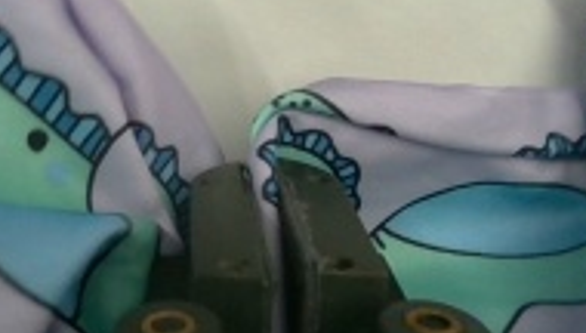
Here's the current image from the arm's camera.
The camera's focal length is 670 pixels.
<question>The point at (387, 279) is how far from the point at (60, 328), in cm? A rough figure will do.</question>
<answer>5</answer>
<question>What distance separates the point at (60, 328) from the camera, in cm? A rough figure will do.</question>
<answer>9</answer>
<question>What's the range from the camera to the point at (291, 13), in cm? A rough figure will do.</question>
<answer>14</answer>
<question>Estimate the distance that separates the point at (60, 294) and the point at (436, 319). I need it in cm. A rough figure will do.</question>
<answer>5</answer>
